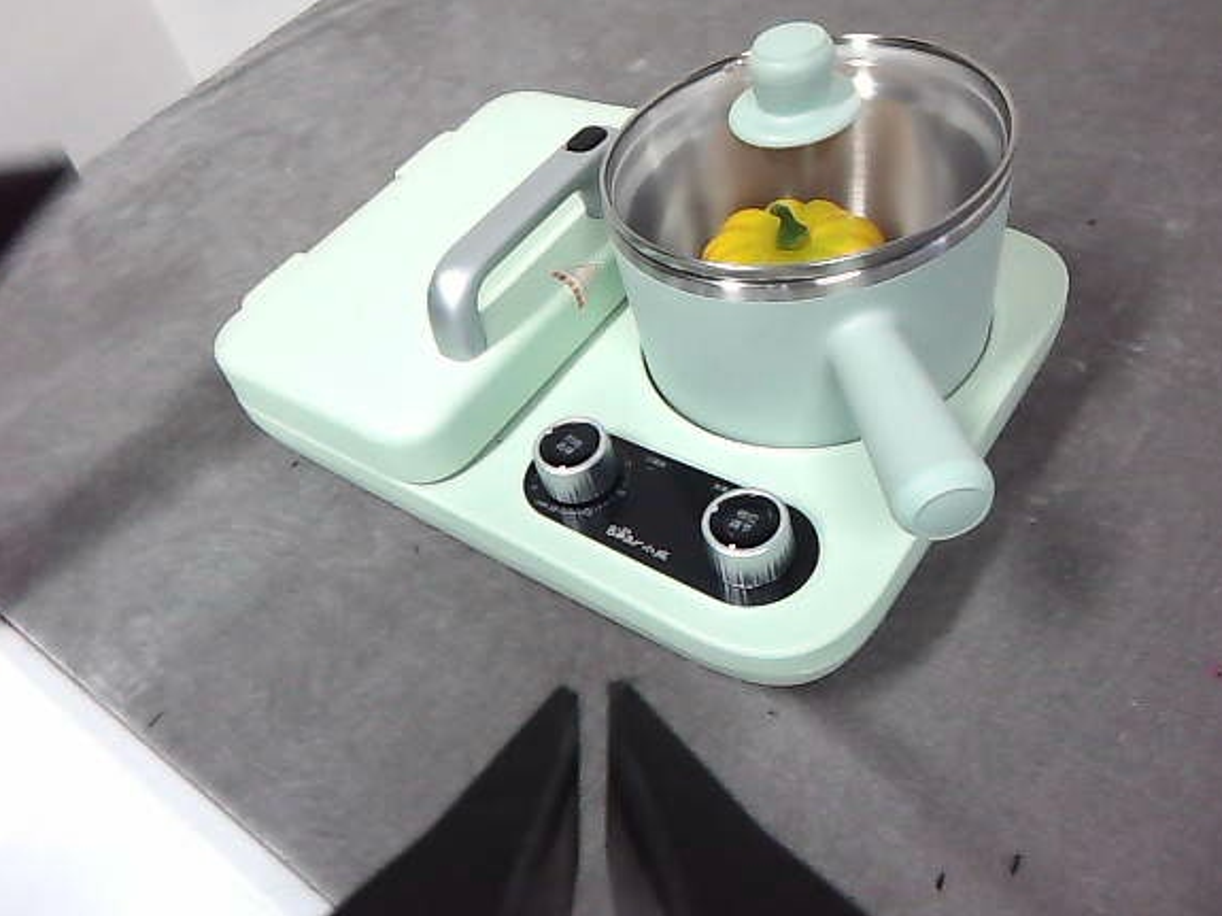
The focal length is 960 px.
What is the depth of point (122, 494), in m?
0.561
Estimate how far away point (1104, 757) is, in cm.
34.6
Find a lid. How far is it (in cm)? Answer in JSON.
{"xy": [919, 162], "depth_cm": 39.4}
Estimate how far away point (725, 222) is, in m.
0.421
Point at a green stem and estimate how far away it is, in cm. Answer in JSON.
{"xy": [791, 236], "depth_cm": 39.3}
